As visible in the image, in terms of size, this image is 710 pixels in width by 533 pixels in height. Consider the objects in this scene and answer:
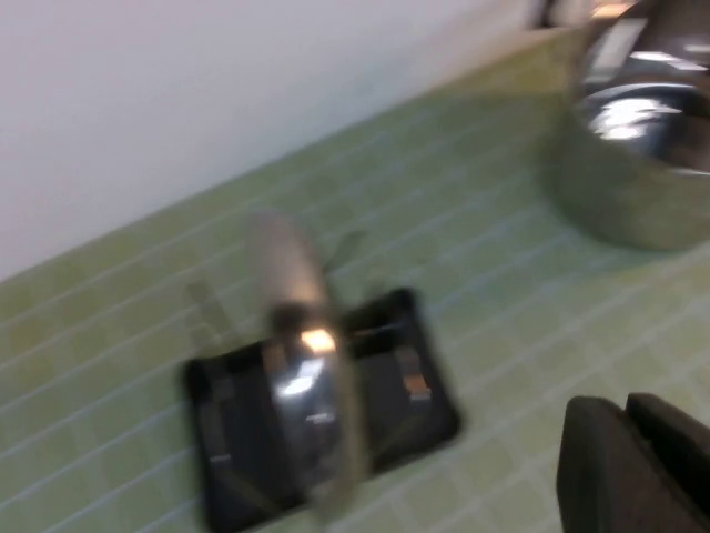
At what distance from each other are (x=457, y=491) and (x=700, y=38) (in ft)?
1.55

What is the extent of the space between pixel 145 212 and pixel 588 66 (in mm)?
449

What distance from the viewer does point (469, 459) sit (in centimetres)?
52.6

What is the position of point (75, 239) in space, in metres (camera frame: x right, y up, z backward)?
(-0.270, 0.035, -0.662)

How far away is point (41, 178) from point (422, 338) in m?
0.36

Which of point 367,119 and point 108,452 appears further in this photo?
point 367,119

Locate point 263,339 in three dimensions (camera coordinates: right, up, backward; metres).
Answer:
(-0.078, -0.057, -0.600)

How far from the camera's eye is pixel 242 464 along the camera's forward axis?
546 mm

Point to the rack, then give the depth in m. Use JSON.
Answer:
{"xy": [416, 389], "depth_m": 0.562}

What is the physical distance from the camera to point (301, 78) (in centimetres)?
63.5

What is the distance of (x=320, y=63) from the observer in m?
0.63

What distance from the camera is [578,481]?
0.273 ft

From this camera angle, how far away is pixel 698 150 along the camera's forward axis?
63.9cm

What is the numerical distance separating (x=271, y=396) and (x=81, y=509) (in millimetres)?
170

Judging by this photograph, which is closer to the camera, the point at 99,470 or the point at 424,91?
the point at 99,470

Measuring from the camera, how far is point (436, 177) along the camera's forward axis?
2.205 feet

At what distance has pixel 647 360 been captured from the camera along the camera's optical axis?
553 millimetres
